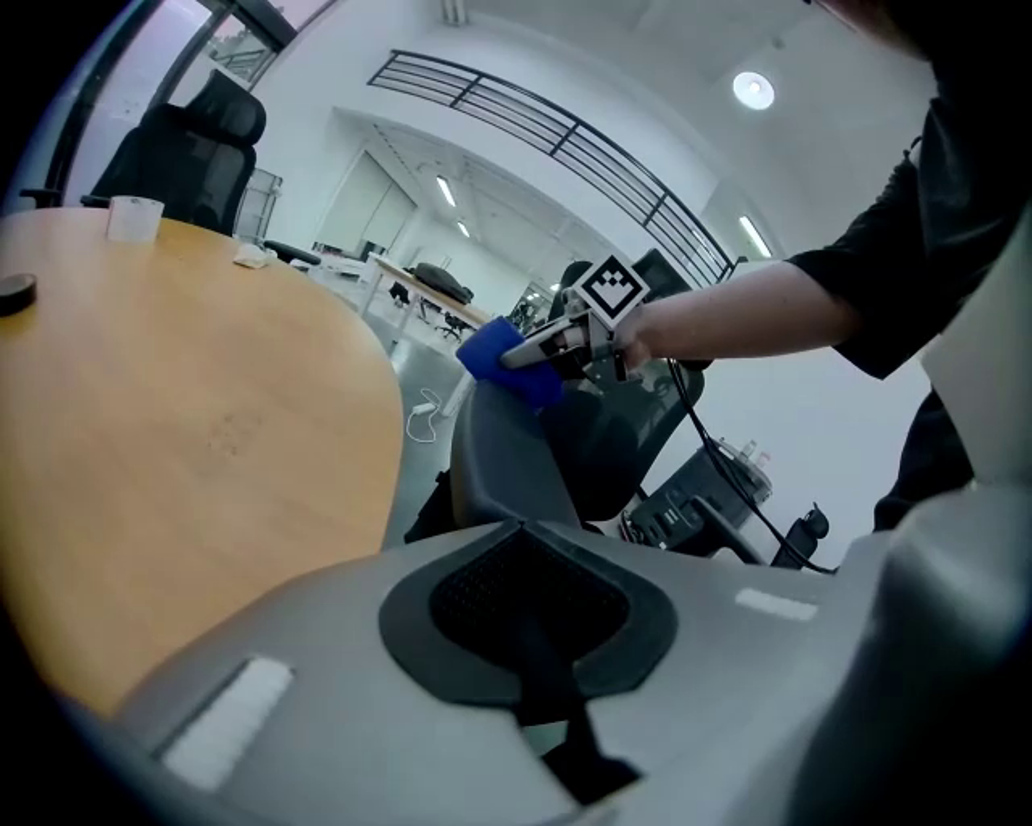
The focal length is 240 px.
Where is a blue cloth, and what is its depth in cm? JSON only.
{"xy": [539, 386], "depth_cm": 32.5}
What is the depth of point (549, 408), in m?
0.528
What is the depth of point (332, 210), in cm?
282.9
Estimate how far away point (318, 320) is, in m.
0.305
